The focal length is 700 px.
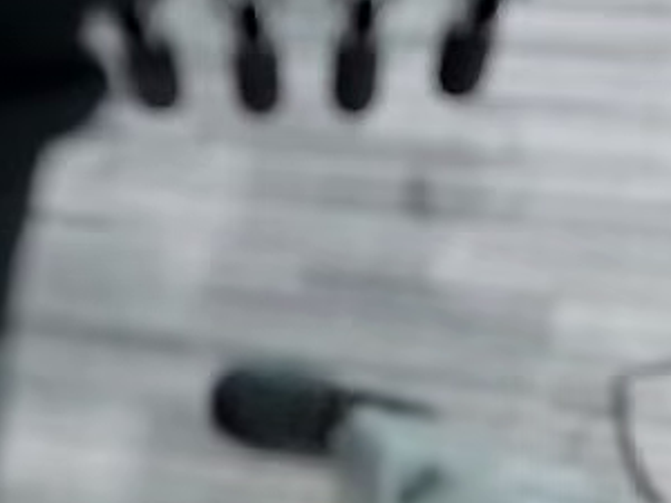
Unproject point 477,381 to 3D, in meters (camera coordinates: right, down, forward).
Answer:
(0.117, 0.107, 0.590)

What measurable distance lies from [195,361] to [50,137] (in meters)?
0.520

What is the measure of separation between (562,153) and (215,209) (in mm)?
315

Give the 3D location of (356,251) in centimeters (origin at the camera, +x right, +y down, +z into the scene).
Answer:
(1.9, 0.0, 62.0)

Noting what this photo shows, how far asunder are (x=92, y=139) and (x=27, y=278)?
140mm

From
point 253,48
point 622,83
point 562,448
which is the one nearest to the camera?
point 253,48

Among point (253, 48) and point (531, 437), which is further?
point (531, 437)

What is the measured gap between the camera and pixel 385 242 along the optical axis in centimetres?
62.1

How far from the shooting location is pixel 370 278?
0.614m

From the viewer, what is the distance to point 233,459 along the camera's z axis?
0.582 meters

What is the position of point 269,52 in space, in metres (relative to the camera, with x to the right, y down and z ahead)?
(-0.016, -0.049, 0.170)

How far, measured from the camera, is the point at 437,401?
587 mm

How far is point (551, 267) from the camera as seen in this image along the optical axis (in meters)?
0.611

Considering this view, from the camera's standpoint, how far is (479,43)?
0.161m

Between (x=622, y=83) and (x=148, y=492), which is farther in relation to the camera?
(x=622, y=83)

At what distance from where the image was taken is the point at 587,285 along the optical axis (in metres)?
0.606

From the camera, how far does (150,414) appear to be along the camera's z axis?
1.948 ft

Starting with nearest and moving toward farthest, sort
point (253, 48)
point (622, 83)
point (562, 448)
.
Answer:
point (253, 48), point (562, 448), point (622, 83)

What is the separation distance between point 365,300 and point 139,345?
7.83 inches

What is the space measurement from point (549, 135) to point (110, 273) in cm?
41.2

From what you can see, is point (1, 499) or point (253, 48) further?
point (1, 499)

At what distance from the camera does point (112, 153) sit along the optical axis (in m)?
0.651

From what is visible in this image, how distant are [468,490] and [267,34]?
175mm
